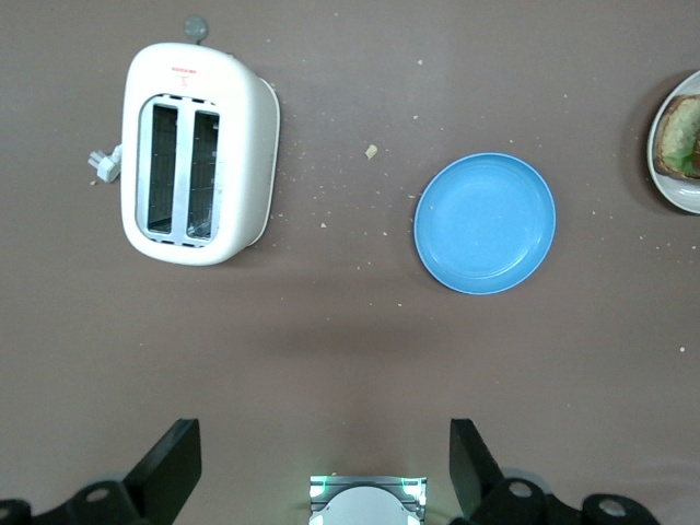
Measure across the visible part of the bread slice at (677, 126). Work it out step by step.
Physical size ≈ 10.3 cm
Opposite edges: (677, 97), (677, 176)
Apparent size = 176 − 97 = 79 px
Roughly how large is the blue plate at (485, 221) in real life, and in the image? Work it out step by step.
Physical size ≈ 19.8 cm
Opposite edges: (485, 153), (485, 293)
Apparent size = 293 − 153 = 140 px
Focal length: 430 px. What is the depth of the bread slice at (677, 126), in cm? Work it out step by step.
Distance from the camera = focal length × physical size ÷ apparent size = 430 × 10.3 ÷ 79 = 56.1 cm
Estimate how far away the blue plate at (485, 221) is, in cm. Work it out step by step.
Distance from the camera = focal length × physical size ÷ apparent size = 430 × 19.8 ÷ 140 = 60.8 cm
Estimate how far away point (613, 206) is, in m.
0.608
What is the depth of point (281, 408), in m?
0.675
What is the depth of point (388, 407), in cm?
67.8
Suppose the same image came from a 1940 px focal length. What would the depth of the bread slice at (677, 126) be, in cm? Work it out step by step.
Distance from the camera = focal length × physical size ÷ apparent size = 1940 × 10.3 ÷ 79 = 252.9 cm
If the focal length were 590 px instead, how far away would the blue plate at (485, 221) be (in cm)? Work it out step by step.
Distance from the camera = focal length × physical size ÷ apparent size = 590 × 19.8 ÷ 140 = 83.4 cm
